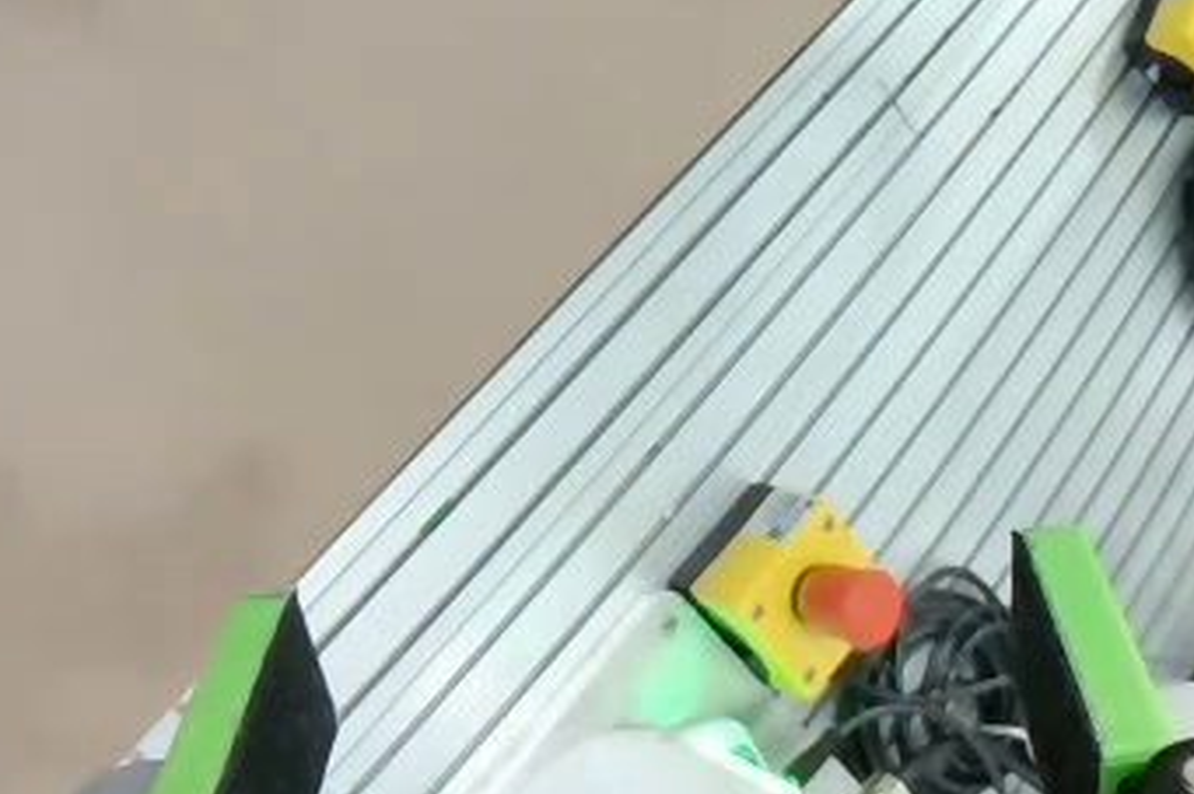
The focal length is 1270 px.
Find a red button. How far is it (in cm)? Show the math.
Position in the image: (856, 606)
Opposite edges: (796, 608), (901, 608)
Apparent size = 901 - 796 = 105 px
Physical size ~ 4.9 cm
Depth = focal length * physical size / apparent size = 1270 * 4.9 / 105 = 59.3 cm
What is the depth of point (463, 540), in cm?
56.4
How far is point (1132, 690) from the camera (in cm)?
10.6
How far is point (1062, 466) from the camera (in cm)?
77.9
